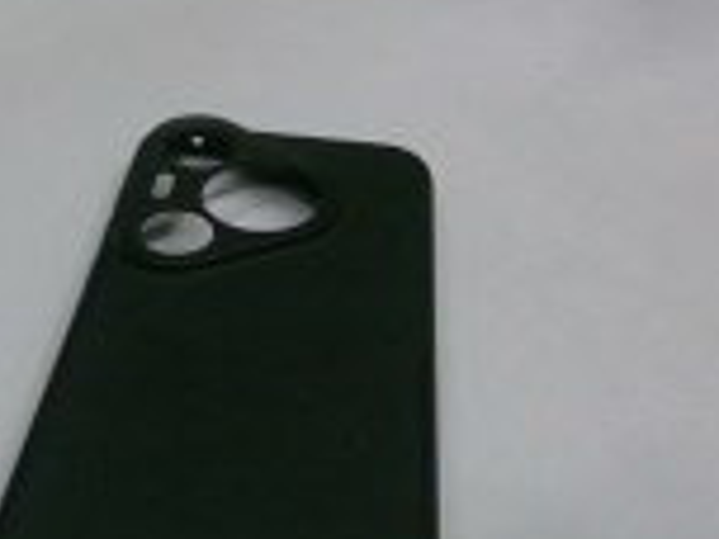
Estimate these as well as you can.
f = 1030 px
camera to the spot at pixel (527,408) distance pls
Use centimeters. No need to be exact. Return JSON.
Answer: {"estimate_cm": 23}
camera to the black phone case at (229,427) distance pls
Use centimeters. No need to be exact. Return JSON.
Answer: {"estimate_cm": 20}
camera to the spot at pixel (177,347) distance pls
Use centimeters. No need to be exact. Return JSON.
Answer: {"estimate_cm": 21}
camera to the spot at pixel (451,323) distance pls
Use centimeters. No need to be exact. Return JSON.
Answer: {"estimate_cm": 24}
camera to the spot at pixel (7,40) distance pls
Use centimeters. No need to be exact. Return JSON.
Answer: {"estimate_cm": 32}
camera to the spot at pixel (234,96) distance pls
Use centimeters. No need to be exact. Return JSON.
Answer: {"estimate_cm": 31}
